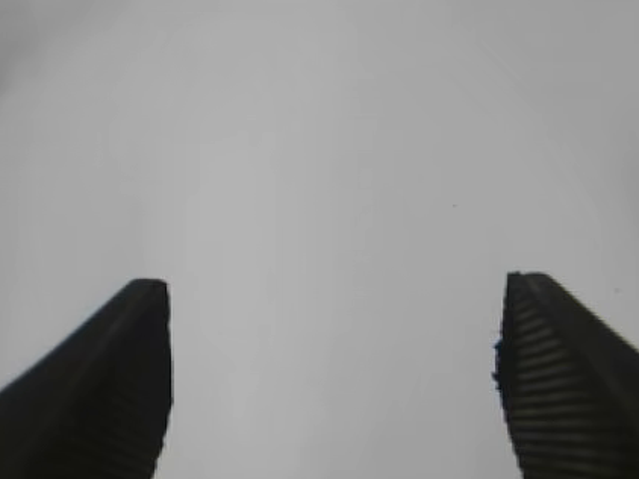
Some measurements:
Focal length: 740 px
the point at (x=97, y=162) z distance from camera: 0.431m.
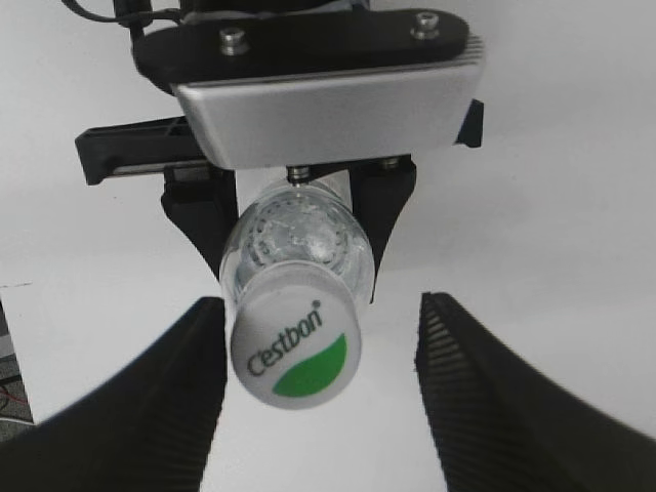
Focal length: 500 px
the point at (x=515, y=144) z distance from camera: 0.288m.
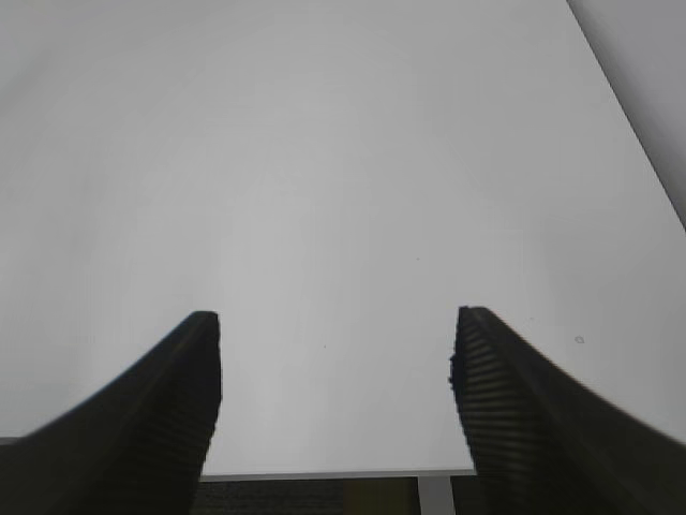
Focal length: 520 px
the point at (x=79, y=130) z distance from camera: 0.488m.
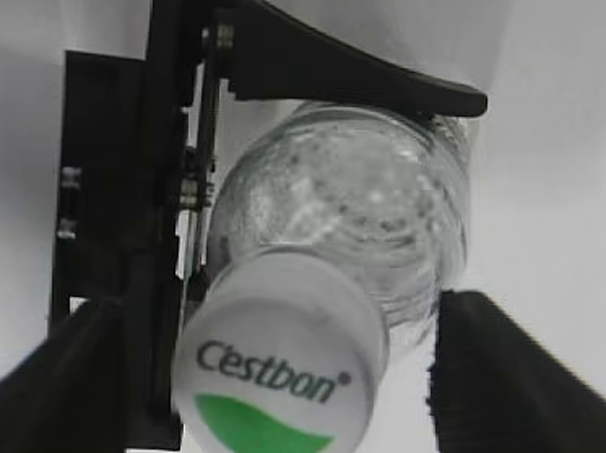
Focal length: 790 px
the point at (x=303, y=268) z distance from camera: 0.124m.
